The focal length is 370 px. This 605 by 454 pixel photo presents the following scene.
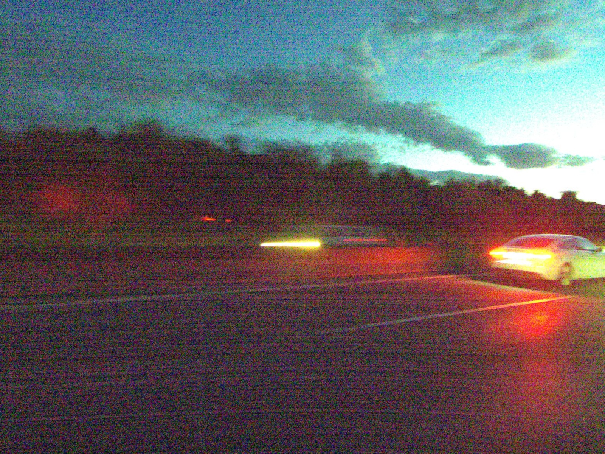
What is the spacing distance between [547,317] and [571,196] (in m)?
76.8

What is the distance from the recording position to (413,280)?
34.0 feet

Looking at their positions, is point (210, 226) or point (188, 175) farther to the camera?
point (188, 175)

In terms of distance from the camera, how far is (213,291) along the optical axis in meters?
8.41

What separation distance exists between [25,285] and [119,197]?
2922cm

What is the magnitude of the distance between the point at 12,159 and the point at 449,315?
3467cm

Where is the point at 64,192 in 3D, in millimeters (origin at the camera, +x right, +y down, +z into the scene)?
(-18220, -2552, 29627)

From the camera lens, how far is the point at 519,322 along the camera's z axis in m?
5.85

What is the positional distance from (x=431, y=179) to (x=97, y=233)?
145 feet

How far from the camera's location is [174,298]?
24.6 feet

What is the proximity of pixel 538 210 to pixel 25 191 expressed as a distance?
67690 mm

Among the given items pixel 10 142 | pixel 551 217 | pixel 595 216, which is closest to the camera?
pixel 10 142

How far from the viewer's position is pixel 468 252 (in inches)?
331

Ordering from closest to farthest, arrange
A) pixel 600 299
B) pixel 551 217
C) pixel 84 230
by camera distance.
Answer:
pixel 600 299
pixel 84 230
pixel 551 217

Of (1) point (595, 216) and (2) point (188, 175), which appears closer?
(2) point (188, 175)

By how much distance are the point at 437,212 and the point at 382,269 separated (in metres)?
40.8

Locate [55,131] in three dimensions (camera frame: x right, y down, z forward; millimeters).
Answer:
(-20663, -7661, 32517)

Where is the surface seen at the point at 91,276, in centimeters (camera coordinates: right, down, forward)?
(-453, 103, 827)

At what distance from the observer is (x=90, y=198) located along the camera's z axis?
102 feet

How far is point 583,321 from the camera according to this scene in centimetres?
594

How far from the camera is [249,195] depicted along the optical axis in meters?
35.7

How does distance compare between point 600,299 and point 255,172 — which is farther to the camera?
point 255,172

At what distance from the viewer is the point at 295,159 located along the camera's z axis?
197ft
